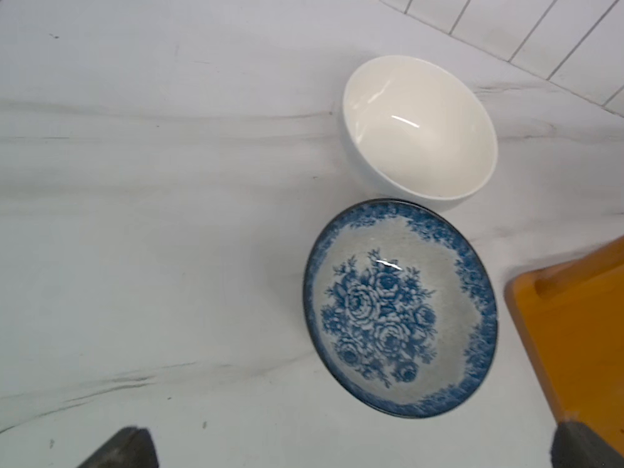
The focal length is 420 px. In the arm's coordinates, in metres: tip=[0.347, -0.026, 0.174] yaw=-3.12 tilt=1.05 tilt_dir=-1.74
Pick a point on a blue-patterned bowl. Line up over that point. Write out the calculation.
Blue-patterned bowl: pixel (397, 285)
Where the gripper would land: (249, 462)
Offset right in the image ≈ 0.089 m
Offset up in the image ≈ 0.099 m
Image right, in the arm's axes = (cos(yaw), sin(yaw)) = (cos(-3.12), sin(-3.12)) = (-1.000, -0.022)
Image up, in the arm's axes = (-sin(yaw), cos(yaw)) = (0.022, -1.000)
Move = offset right × image right + offset up × image up = 0.089 × (-1.000, -0.022) + 0.099 × (0.022, -1.000) = (-0.087, -0.101) m
Target = tip + move = (0.347, -0.026) + (-0.087, -0.101) = (0.260, -0.127) m
Length of the move = √((-0.087)² + (-0.101)²) = 0.133 m
Already lined up (within 0.02 m)? 0.133 ≥ 0.02, so no
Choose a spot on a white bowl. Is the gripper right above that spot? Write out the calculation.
White bowl: pixel (417, 133)
Where the gripper would land: (249, 462)
Offset right in the image ≈ 0.112 m
Offset up in the image ≈ 0.221 m
Image right, in the arm's axes = (cos(yaw), sin(yaw)) = (cos(-3.12), sin(-3.12)) = (-1.000, -0.022)
Image up, in the arm's axes = (-sin(yaw), cos(yaw)) = (0.022, -1.000)
Move = offset right × image right + offset up × image up = 0.112 × (-1.000, -0.022) + 0.221 × (0.022, -1.000) = (-0.107, -0.223) m
Target = tip + move = (0.347, -0.026) + (-0.107, -0.223) = (0.240, -0.249) m
Length of the move = √((-0.107)² + (-0.223)²) = 0.247 m
Lined up (within 0.02 m)? 0.247 ≥ 0.02, so no
